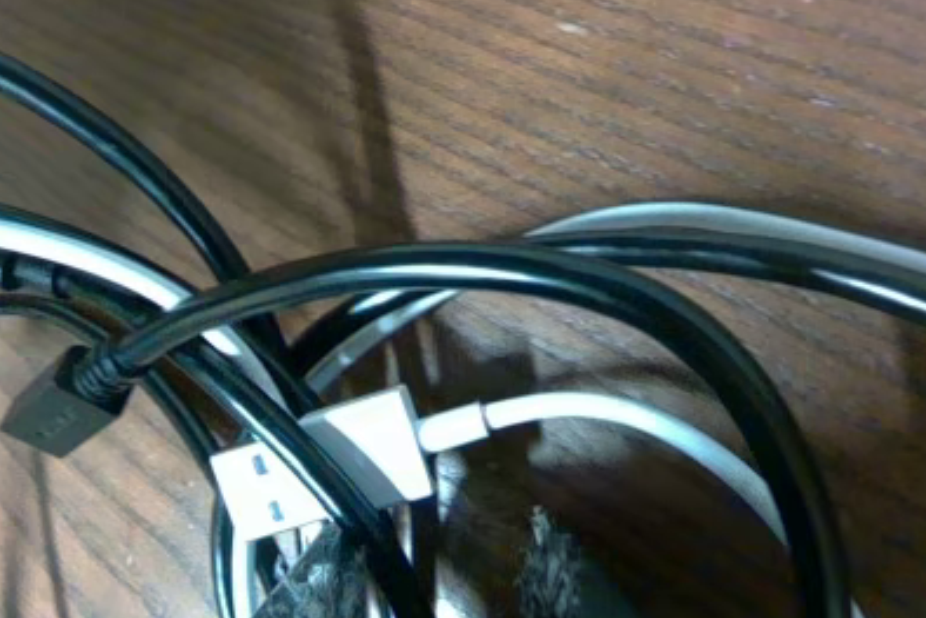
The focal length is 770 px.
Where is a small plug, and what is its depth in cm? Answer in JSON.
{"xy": [66, 407], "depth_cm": 9.9}
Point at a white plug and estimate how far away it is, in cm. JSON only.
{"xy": [360, 431], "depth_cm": 9.1}
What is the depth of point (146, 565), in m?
0.132
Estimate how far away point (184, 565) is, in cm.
12.8
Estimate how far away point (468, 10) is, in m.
0.112
